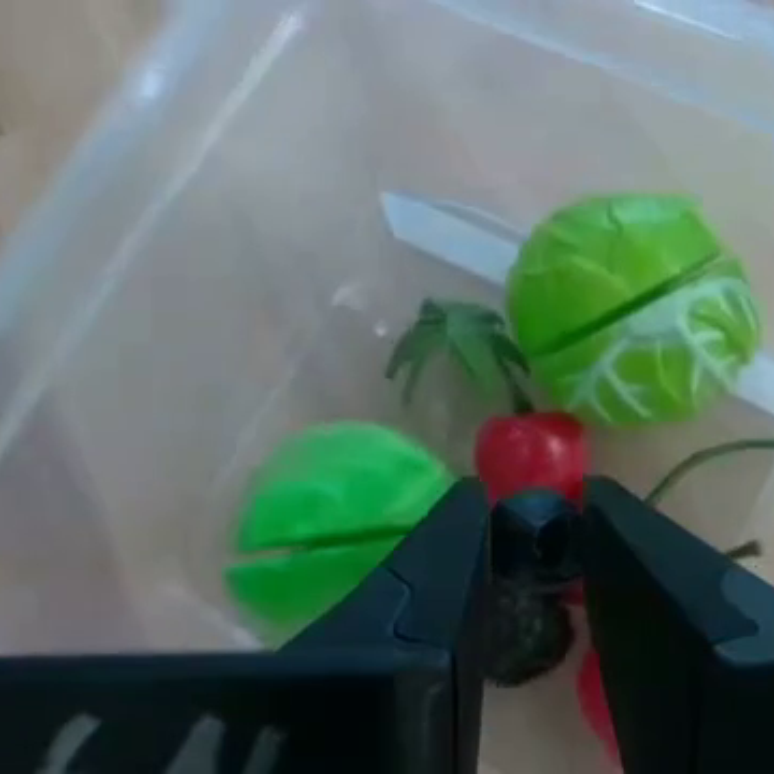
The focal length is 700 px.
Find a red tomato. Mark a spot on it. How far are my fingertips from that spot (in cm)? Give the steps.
Where the fingertips would meet: pixel (541, 507), depth ≈ 10.9 cm
Red tomato: pixel (532, 443), depth ≈ 13.8 cm
Forward = object depth - fingertip depth = 13.8 - 10.9 = 2.9 cm
Right of the fingertips ≈ 0.1 cm
Down from the fingertips ≈ -0.8 cm
Total distance = sqrt(forward^2 + right^2 + down^2) = sqrt(2.9^2 + 0.1^2 + (-0.8)^2) = 3.0 cm
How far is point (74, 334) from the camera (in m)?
0.199
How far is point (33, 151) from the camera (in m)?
0.216
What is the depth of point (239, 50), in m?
0.216
